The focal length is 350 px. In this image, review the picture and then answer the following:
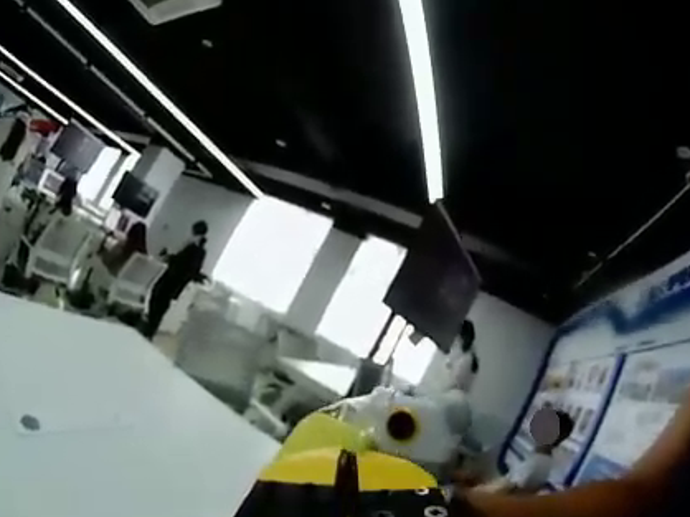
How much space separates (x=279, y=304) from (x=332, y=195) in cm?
182.7

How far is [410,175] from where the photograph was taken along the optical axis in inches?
145.92

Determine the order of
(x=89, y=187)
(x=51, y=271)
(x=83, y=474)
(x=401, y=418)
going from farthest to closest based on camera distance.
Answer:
1. (x=89, y=187)
2. (x=51, y=271)
3. (x=83, y=474)
4. (x=401, y=418)

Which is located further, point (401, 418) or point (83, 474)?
point (83, 474)

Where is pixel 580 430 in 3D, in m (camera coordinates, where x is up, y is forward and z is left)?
(-1.272, 1.984, -1.806)

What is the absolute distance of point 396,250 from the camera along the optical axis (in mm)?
5215

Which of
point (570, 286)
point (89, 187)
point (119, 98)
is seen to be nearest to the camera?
point (570, 286)

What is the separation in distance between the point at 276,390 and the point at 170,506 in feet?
6.602

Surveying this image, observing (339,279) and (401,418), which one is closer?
(401,418)

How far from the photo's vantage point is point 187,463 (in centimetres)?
56.6

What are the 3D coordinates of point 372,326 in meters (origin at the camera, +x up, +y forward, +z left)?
(-0.953, 4.859, -0.384)

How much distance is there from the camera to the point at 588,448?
1.701m

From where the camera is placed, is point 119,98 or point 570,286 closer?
point 570,286

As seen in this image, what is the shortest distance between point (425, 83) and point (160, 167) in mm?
5467

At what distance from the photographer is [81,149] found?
2.448m

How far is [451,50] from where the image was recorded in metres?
1.872

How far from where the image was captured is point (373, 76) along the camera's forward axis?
250.6 cm

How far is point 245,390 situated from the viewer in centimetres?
156.9

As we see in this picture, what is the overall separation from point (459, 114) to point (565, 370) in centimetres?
272.2

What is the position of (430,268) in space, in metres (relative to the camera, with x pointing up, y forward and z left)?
(-0.030, 1.078, -0.267)

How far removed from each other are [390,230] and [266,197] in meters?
2.302

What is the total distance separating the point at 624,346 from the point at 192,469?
2.821 m

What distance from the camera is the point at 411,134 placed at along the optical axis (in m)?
3.022
